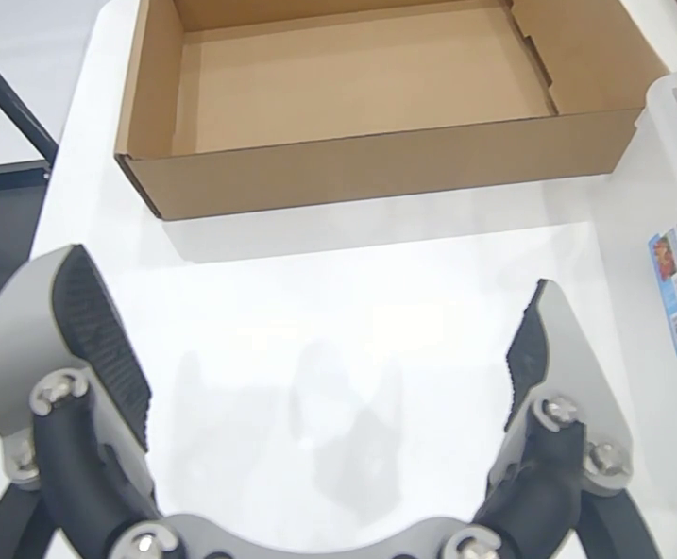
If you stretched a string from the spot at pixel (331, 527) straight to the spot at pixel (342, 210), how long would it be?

18.4 cm

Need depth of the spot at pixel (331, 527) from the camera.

22.7 cm

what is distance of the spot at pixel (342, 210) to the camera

29.9 cm

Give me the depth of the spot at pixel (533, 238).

29.3 cm

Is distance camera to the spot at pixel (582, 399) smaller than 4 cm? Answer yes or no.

no

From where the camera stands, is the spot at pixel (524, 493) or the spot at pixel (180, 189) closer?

the spot at pixel (524, 493)

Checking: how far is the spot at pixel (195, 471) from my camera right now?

23.6 cm

